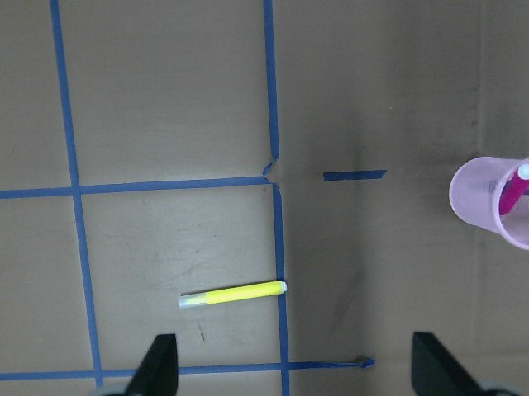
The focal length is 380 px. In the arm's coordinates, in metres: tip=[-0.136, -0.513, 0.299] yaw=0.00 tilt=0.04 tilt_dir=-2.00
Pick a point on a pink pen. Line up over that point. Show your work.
Pink pen: pixel (515, 191)
Where the gripper would land: (280, 212)
Offset right in the picture ≈ 0.230 m
Offset up in the picture ≈ 0.032 m
Picture right, in the arm's axes = (cos(yaw), sin(yaw)) = (cos(0.00), sin(0.00)) = (1.000, 0.000)
Picture up, in the arm's axes = (-sin(yaw), cos(yaw)) = (0.000, 1.000)
Move = offset right × picture right + offset up × picture up = 0.230 × (1.000, 0.000) + 0.032 × (0.000, 1.000) = (0.230, 0.032) m
Target = tip + move = (-0.136, -0.513) + (0.230, 0.032) = (0.094, -0.481) m
Length of the move = √(0.230² + 0.032²) = 0.232 m
Lined up to begin with (within 0.02 m)? 0.232 ≥ 0.02, so no
